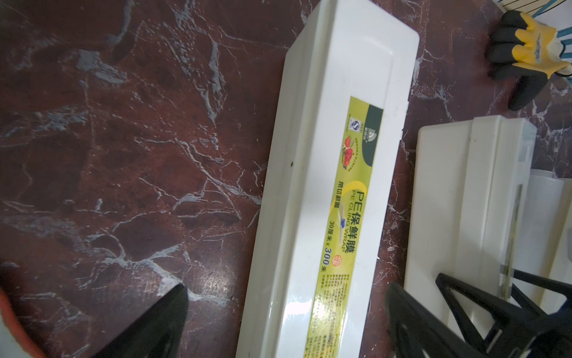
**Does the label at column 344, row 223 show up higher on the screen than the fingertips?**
Yes.

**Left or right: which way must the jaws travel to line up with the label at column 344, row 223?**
Right!

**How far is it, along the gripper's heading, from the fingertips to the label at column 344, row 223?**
0.049 meters or so.

